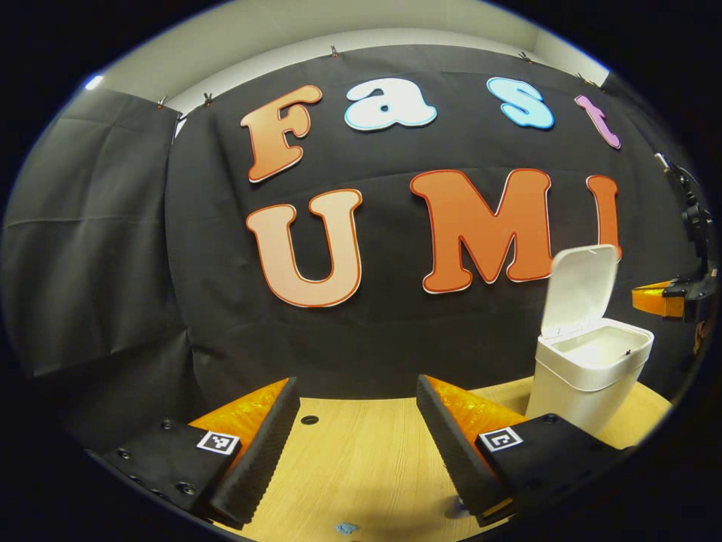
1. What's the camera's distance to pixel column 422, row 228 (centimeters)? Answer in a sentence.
The z-distance from the camera to pixel column 422, row 228 is 54.0 cm.
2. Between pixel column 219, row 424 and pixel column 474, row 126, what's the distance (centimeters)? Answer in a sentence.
The estimated distance from pixel column 474, row 126 to pixel column 219, row 424 is 75.2 cm.
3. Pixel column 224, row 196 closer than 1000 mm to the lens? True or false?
True.
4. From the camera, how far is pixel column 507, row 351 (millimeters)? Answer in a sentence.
The distance from the camera to pixel column 507, row 351 is 537 mm.
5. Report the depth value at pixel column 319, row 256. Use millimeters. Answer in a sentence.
The camera is separated from pixel column 319, row 256 by 599 mm.
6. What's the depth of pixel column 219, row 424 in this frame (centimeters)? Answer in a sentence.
The z-distance from the camera to pixel column 219, row 424 is 7.0 cm.
